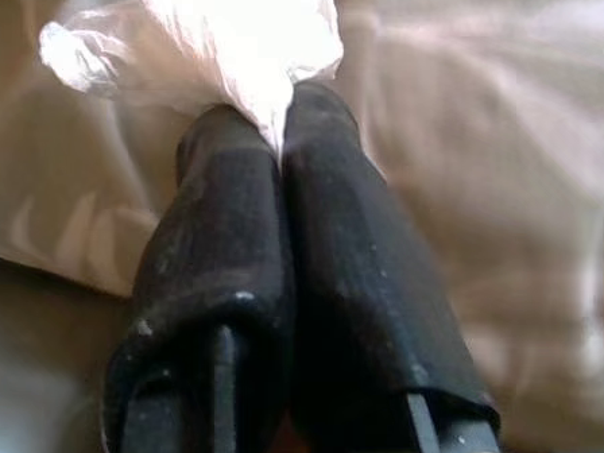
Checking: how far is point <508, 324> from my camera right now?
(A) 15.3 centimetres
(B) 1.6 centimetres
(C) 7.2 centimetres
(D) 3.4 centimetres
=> A
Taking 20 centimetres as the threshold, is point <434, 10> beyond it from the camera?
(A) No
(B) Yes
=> A
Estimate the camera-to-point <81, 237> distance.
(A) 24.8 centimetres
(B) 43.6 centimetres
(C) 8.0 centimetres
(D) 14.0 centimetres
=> D
